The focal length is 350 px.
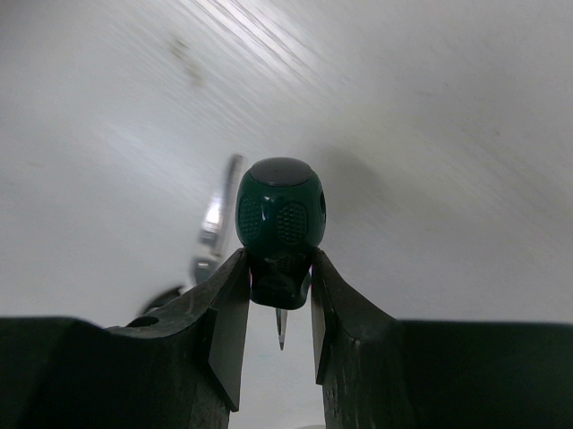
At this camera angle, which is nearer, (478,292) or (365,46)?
(365,46)

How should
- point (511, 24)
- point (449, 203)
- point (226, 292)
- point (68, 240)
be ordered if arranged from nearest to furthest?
point (226, 292)
point (511, 24)
point (449, 203)
point (68, 240)

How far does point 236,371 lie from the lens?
4.14 inches

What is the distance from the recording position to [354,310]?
82 mm

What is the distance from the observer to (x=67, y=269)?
0.785 feet

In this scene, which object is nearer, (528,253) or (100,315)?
(528,253)

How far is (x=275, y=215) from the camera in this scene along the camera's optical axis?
0.117m

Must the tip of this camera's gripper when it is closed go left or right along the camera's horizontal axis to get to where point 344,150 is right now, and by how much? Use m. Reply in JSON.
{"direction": "right", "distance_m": 0.031}

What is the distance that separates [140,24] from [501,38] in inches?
6.63

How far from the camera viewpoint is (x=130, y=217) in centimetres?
21.6

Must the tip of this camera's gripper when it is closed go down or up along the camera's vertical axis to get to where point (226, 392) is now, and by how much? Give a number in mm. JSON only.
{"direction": "down", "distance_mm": 26}

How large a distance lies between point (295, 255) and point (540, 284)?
0.154 meters

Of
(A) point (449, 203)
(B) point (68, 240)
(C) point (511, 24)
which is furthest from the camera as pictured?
(B) point (68, 240)

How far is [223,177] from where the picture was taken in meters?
0.196

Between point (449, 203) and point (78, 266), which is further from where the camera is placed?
point (78, 266)

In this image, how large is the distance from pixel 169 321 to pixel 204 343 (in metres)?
0.010

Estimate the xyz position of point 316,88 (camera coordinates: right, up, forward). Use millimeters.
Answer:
(11, 60, 171)

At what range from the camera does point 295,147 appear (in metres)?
0.184

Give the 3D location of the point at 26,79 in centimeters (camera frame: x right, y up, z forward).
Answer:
(-14.7, 7.3, 19.1)

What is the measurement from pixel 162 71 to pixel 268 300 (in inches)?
5.08

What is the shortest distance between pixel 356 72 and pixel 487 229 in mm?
106

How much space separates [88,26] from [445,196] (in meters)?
0.202

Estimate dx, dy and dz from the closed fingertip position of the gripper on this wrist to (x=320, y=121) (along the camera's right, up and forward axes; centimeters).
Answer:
(1.9, 6.4, 2.8)

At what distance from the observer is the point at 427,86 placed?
0.163 metres

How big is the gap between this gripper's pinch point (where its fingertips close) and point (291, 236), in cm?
3.2

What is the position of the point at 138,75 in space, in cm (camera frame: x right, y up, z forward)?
(-8.1, 7.1, 18.1)

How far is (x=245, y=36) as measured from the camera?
0.167m
